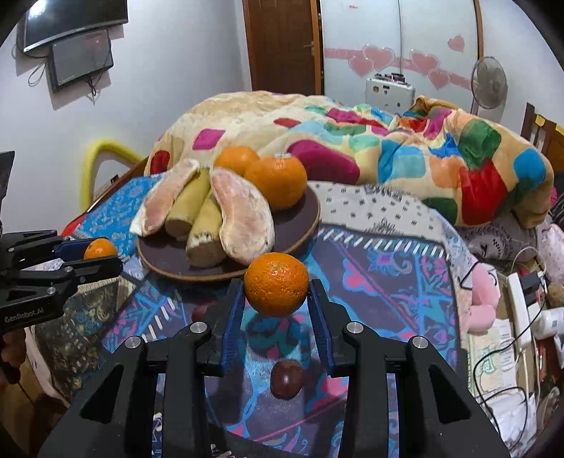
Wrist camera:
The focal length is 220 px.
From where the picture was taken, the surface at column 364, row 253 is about 0.191 meters away.
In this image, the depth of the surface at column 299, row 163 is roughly 0.215 meters.
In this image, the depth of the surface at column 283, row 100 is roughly 0.829 meters.
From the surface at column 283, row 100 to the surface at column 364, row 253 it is 0.859 meters.
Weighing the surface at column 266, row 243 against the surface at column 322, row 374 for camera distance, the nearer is the surface at column 322, row 374.
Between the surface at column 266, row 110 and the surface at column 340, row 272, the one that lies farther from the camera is the surface at column 266, row 110.
